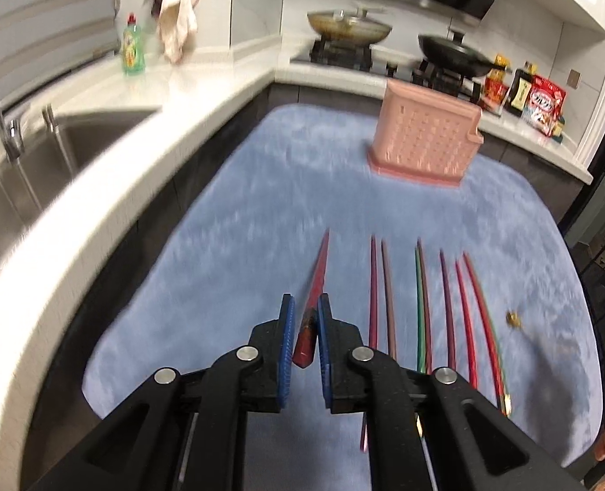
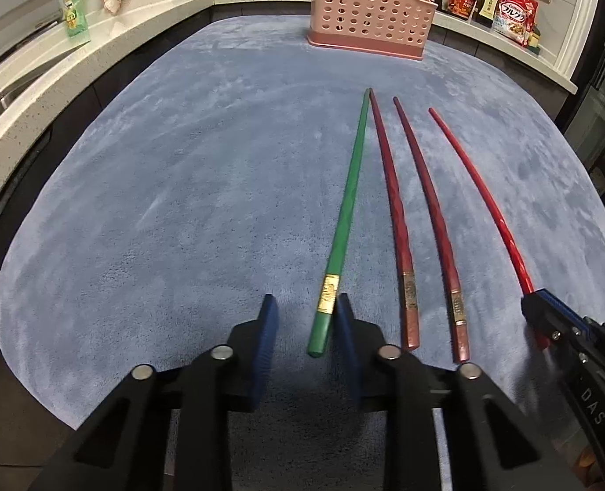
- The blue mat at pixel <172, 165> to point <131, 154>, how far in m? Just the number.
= 0.047
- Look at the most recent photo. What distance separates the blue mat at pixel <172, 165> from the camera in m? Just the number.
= 0.169
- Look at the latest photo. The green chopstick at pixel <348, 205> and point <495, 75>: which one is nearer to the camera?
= green chopstick at pixel <348, 205>
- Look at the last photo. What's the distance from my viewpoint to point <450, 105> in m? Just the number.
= 0.247
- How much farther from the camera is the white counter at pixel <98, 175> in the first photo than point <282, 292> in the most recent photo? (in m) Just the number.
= 0.143
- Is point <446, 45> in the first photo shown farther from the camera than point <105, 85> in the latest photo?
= Yes.
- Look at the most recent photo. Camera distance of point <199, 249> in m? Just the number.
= 0.139
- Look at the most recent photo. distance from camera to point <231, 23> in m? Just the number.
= 0.385
